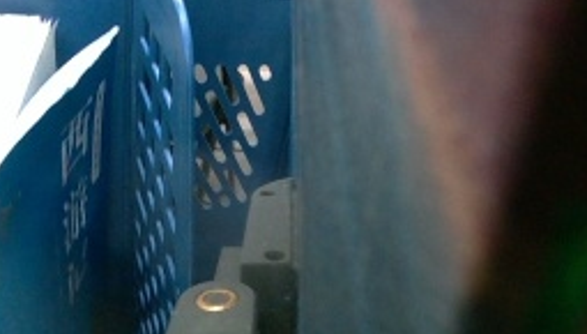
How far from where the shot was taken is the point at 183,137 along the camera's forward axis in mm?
147

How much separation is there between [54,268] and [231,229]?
0.133 metres

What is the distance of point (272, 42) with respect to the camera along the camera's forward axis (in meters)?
0.233

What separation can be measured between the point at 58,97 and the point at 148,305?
0.119 metres

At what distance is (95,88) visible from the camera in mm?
177

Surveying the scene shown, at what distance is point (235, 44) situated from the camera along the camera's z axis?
0.744ft

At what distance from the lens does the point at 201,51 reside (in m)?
0.223

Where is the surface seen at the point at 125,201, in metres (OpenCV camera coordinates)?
(-0.081, 0.017, 0.241)

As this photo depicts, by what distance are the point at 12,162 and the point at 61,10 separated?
8.8 centimetres

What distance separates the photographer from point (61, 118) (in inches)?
5.88

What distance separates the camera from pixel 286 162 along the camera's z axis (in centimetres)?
27.6

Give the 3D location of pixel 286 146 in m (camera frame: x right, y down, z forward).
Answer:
(-0.004, -0.011, 0.270)

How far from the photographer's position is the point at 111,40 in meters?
0.183
